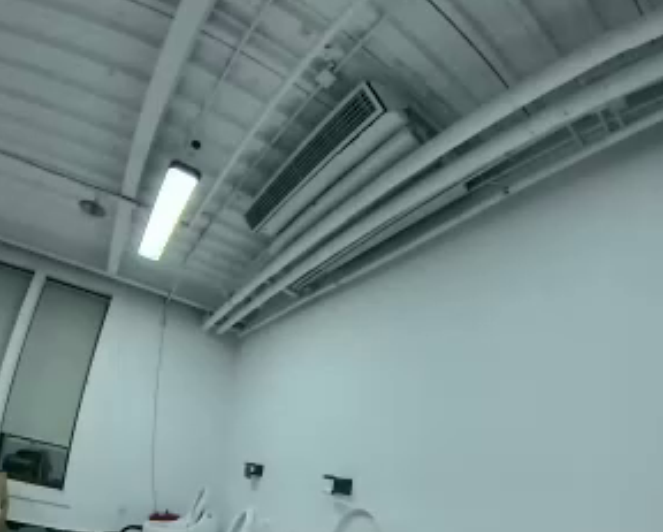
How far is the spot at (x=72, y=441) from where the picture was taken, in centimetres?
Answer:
Around 269.5 centimetres
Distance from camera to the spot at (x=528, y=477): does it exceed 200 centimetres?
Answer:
No
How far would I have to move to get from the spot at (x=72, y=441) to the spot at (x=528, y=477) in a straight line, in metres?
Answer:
Around 3.923 metres
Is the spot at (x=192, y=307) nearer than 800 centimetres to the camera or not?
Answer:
Yes
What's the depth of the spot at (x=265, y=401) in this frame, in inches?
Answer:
Around 119.1 inches
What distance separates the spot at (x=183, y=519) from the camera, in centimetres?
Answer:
Around 247.6 centimetres
